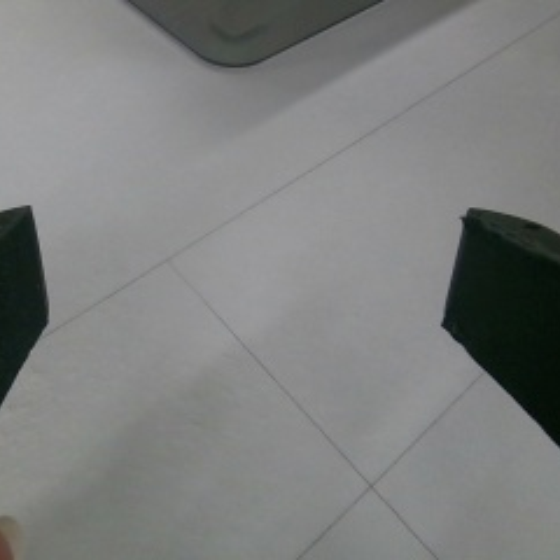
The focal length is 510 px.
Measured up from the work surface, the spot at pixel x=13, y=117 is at 0.0 inches.
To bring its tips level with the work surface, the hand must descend 2.2 inches.
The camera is 5.7 inches above the work surface.
